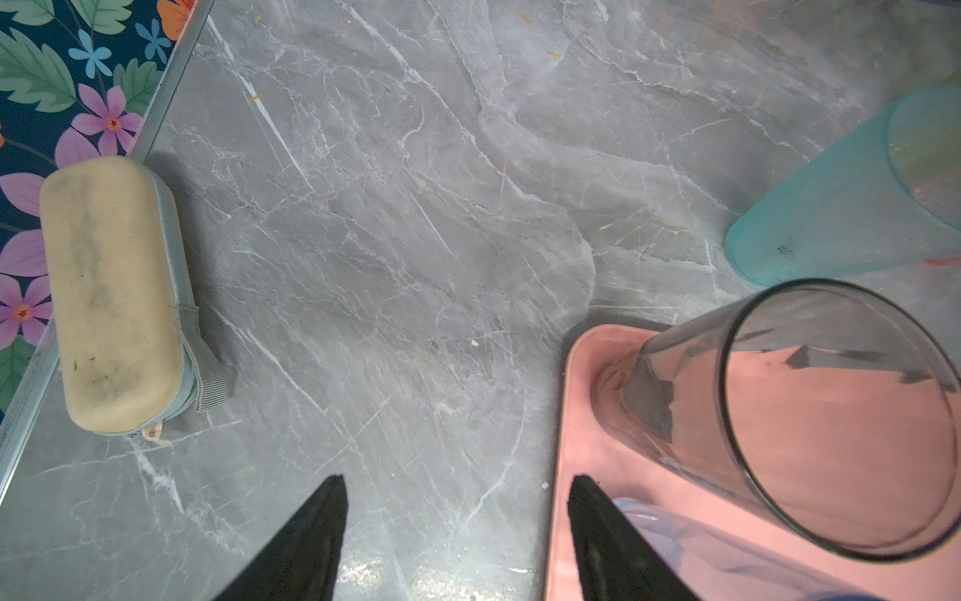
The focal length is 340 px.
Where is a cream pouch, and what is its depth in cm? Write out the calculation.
Location: (138, 364)
Opposite edges: (80, 162), (156, 430)
Size in pixels = sqrt((156 - 80)**2 + (430 - 162)**2) = 279 px
True size ~ 17.9 cm
Distance from the camera = focal length * true size / size in pixels = 340 * 17.9 / 279 = 21.8 cm
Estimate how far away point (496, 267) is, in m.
0.269
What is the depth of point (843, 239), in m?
0.191
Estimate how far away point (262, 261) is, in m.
0.267
